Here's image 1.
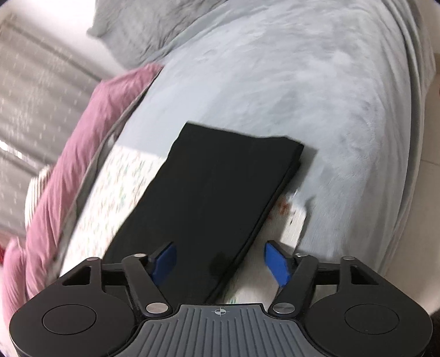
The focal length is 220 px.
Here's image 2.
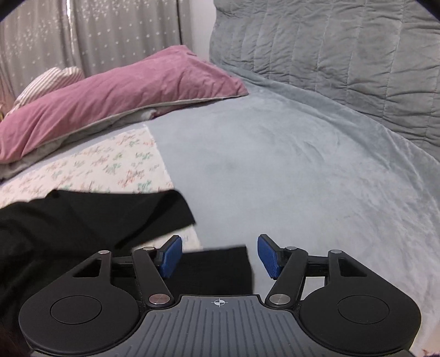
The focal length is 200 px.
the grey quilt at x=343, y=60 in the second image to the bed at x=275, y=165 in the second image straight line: 42.4 cm.
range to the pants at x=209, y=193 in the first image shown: 17.8 cm.
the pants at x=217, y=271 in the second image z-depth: 22.6 cm.
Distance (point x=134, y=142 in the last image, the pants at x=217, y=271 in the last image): 41.0 cm.
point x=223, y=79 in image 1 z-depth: 32.5 cm.
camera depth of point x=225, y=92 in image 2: 69.6 cm.
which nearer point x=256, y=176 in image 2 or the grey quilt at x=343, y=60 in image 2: Point x=256, y=176 in image 2.
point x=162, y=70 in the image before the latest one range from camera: 78.4 cm.
